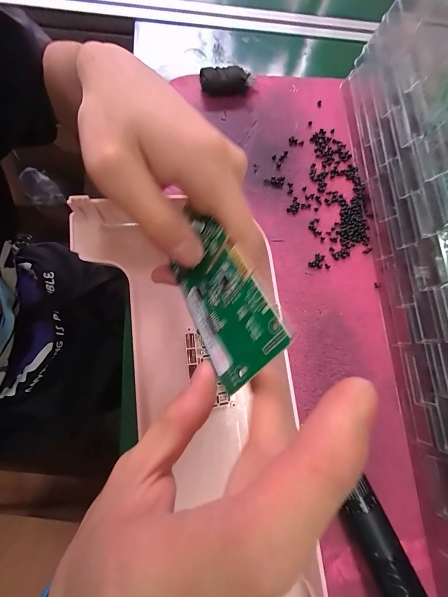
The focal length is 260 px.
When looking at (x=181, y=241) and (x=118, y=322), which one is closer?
(x=181, y=241)

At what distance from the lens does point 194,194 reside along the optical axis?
11.5 centimetres

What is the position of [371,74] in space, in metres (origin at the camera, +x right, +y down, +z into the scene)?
(0.183, -0.279, 0.321)

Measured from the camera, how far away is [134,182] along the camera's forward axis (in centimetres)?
11.2

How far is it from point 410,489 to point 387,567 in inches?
3.19

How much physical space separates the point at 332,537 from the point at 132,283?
309mm

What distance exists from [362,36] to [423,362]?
48.5 cm

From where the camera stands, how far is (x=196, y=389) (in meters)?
0.116

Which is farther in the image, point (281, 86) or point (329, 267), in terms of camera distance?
point (281, 86)

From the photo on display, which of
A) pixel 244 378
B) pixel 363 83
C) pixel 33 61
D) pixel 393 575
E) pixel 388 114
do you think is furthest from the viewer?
pixel 363 83

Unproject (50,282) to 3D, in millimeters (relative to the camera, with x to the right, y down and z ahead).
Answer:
(-259, -23, 387)

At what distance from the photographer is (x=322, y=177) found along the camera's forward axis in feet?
1.059

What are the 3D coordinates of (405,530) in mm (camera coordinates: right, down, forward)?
(178, 228, 255)

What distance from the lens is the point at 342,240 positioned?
30.8 centimetres

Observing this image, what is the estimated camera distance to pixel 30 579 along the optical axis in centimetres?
33.9

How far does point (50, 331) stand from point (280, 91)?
0.447m

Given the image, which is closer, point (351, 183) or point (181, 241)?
point (181, 241)

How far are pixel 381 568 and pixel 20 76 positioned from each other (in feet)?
1.778

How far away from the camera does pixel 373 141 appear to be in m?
0.309

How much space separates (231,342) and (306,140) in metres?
0.324

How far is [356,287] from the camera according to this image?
297mm

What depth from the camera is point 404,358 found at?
0.282 metres

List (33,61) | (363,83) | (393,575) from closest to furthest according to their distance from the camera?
(393,575) < (33,61) < (363,83)
